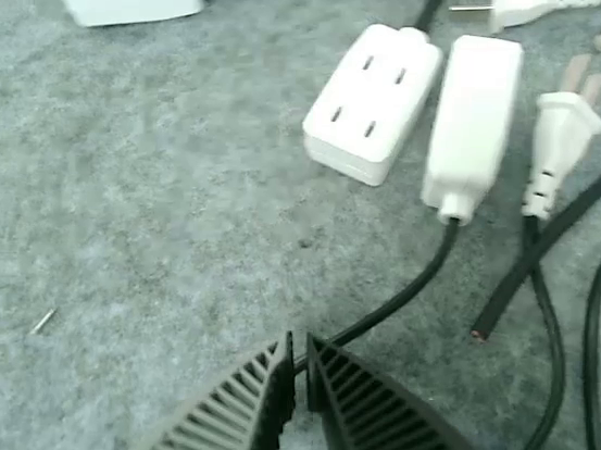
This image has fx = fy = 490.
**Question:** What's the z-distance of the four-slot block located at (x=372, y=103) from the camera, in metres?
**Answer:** 0.141 metres or so.

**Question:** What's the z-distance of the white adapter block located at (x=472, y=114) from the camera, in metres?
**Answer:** 0.128 metres or so.

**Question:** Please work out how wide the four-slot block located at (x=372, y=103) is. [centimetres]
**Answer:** Best guess: 2.8 centimetres.

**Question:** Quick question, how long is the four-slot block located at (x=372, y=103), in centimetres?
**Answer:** My estimate is 4.9 centimetres.

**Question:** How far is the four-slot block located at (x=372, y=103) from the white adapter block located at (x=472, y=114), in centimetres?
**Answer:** approx 2.9 centimetres

